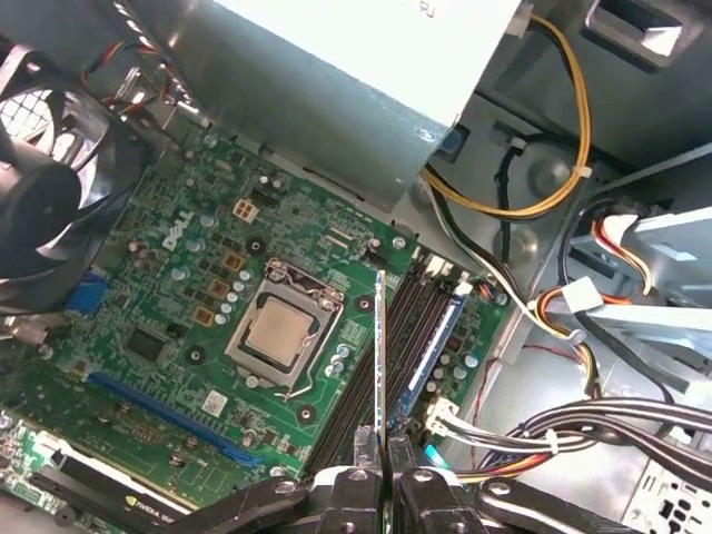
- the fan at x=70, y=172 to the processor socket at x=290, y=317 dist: 135 millimetres
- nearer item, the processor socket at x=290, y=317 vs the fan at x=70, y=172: the fan
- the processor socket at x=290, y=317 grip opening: 50 millimetres
